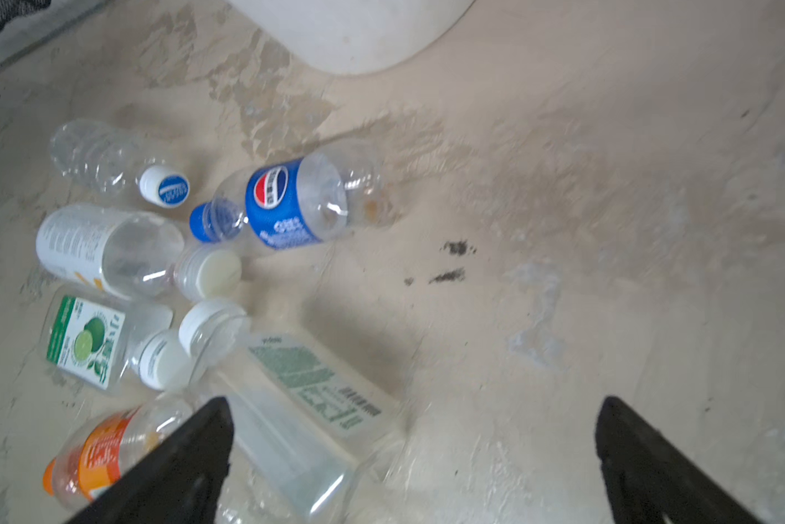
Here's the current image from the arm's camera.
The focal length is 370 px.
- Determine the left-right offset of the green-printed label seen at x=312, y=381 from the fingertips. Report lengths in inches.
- It comes to 2.5 in to the left.
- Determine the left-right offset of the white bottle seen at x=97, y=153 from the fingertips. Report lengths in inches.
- It comes to 10.8 in to the left.
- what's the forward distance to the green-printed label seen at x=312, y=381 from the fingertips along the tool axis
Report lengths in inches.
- Around 3.7 in forward.
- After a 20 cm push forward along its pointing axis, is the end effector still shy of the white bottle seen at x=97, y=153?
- yes
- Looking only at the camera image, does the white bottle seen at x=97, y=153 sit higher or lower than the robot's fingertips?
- The white bottle seen at x=97, y=153 is higher in the camera image.
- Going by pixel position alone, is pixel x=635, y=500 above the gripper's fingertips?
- No.
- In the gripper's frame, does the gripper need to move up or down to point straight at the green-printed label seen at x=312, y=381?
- Move the gripper down.
